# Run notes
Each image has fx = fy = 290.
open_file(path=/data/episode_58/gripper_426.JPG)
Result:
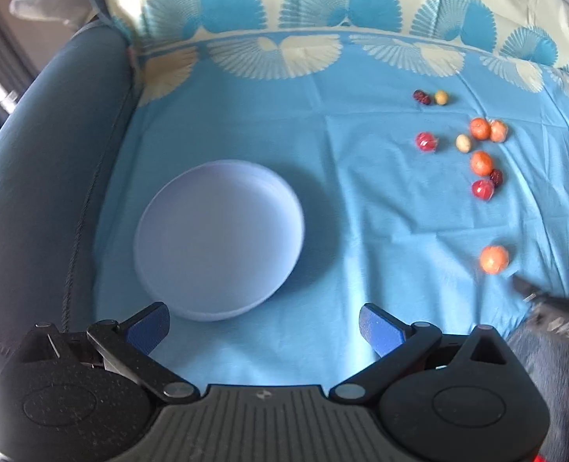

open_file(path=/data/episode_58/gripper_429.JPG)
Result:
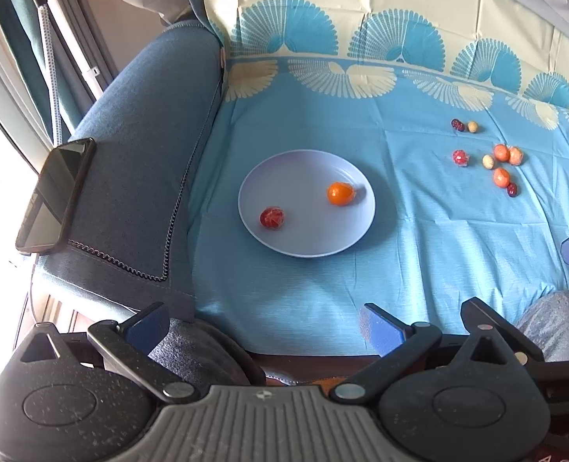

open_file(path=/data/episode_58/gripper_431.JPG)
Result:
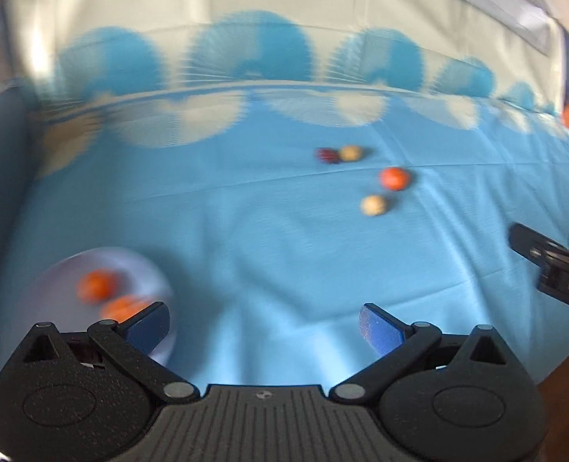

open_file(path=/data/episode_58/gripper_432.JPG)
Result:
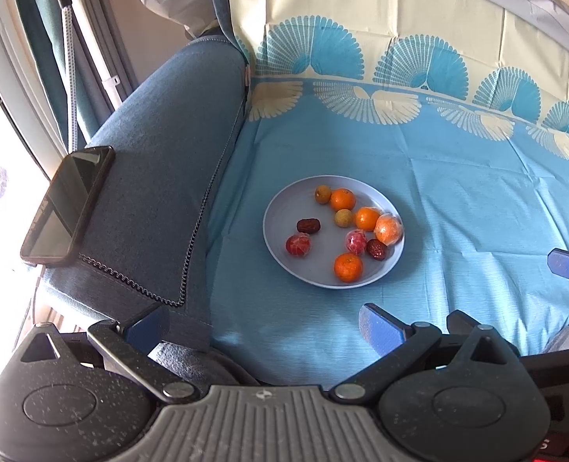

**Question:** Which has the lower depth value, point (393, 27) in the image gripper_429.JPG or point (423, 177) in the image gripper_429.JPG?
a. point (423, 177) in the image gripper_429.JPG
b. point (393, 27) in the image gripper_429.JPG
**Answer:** a. point (423, 177) in the image gripper_429.JPG

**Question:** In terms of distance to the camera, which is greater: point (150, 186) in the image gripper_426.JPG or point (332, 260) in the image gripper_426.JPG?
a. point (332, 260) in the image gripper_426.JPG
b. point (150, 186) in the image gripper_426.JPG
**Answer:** b. point (150, 186) in the image gripper_426.JPG

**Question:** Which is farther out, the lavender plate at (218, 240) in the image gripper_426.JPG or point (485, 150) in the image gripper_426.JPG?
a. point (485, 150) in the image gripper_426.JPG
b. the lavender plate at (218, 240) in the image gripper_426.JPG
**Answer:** a. point (485, 150) in the image gripper_426.JPG

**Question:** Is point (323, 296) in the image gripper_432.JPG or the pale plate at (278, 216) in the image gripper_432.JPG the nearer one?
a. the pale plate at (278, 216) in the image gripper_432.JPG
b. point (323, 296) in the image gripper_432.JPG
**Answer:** b. point (323, 296) in the image gripper_432.JPG

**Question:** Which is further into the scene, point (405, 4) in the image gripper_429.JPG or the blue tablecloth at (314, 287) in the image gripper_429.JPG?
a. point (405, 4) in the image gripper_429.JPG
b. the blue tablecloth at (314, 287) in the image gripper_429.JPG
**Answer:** a. point (405, 4) in the image gripper_429.JPG

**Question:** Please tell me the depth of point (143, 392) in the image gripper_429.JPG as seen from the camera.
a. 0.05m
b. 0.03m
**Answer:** a. 0.05m

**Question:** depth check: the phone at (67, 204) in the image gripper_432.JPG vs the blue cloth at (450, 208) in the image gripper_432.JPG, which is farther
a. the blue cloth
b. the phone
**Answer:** a. the blue cloth

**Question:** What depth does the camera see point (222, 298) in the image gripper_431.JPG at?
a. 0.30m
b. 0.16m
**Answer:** a. 0.30m

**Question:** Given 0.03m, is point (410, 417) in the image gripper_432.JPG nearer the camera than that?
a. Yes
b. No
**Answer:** b. No

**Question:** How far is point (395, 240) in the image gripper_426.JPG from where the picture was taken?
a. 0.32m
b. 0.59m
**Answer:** a. 0.32m

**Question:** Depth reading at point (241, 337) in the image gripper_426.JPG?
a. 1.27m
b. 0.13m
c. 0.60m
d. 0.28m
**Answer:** d. 0.28m

